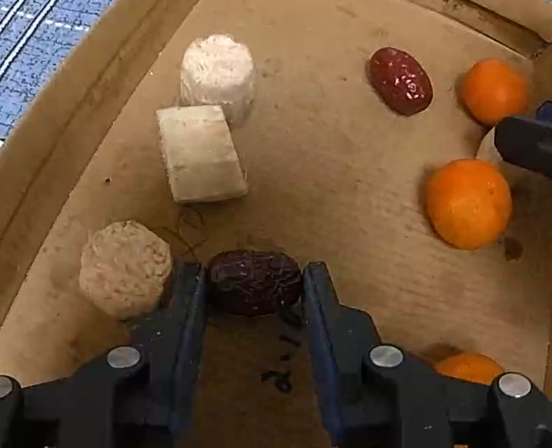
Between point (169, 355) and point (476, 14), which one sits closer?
point (169, 355)

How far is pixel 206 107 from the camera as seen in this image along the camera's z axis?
4.81 inches

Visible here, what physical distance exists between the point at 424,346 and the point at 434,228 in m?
0.041

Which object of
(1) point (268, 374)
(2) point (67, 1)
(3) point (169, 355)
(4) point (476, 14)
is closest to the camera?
(3) point (169, 355)

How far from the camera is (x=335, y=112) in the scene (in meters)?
0.167

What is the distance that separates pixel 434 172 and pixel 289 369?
3.76 inches

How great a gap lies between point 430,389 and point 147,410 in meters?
0.051

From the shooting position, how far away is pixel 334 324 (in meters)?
0.092

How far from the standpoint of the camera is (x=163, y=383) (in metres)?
0.075

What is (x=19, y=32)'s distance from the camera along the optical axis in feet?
0.517

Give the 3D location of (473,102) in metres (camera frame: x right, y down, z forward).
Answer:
(0.088, -0.051, 0.169)

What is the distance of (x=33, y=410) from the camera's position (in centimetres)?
6.6

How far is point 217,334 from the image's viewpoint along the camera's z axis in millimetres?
126

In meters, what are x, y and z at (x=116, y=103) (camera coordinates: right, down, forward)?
(-0.061, -0.045, 0.150)

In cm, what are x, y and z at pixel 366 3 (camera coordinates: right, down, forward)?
(5.0, -11.7, 20.4)

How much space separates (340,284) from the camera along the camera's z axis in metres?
0.139

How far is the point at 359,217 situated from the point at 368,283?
2.5cm

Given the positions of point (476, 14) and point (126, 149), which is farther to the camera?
point (476, 14)

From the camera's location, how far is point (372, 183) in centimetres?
15.7

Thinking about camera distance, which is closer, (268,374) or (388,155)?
(268,374)

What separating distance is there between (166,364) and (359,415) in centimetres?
3.8

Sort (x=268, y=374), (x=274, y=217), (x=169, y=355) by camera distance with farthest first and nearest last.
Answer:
(x=274, y=217) > (x=268, y=374) > (x=169, y=355)

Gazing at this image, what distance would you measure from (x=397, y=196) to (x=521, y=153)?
5.1 centimetres
